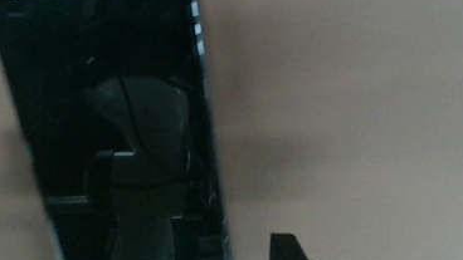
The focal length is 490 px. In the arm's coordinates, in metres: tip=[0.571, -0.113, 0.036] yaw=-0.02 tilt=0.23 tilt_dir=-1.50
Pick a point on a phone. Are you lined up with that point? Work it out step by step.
Phone: pixel (115, 136)
Spot straight below the gripper: (132, 198)
Gap right in the picture ≈ -0.006 m
Gap up in the picture ≈ 0.027 m
Picture right, in the arm's axes = (cos(yaw), sin(yaw)) = (cos(-0.02), sin(-0.02)) = (1.000, -0.020)
Picture up, in the arm's axes = (-sin(yaw), cos(yaw)) = (0.020, 1.000)
Move = gap right · picture right + gap up · picture up = -0.006 · (1.000, -0.020) + 0.027 · (0.020, 1.000) = (-0.005, 0.027) m
Goal = tip + move = (0.571, -0.113) + (-0.005, 0.027) = (0.566, -0.086) m
Length of the move = √((-0.005)² + 0.027²) = 0.027 m
Lined up (within 0.02 m)? 0.027 ≥ 0.02, so no
